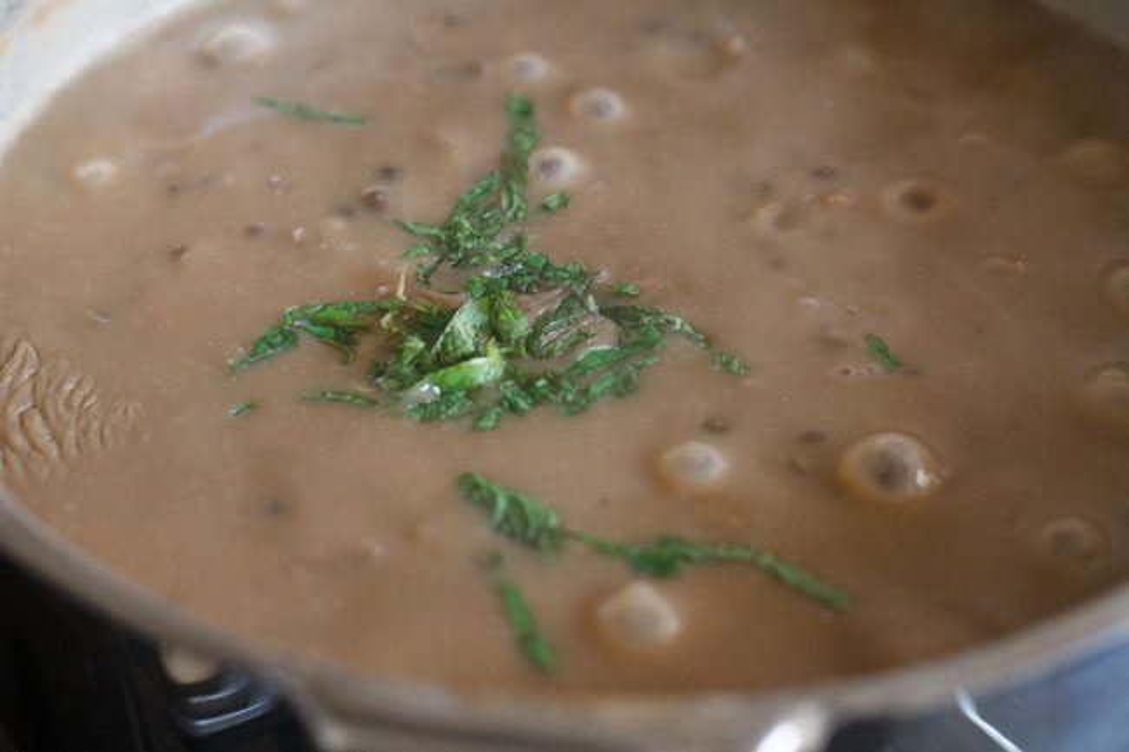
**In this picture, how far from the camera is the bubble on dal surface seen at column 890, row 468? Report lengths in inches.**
14.0

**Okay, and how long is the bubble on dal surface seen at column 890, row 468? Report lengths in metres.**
0.018

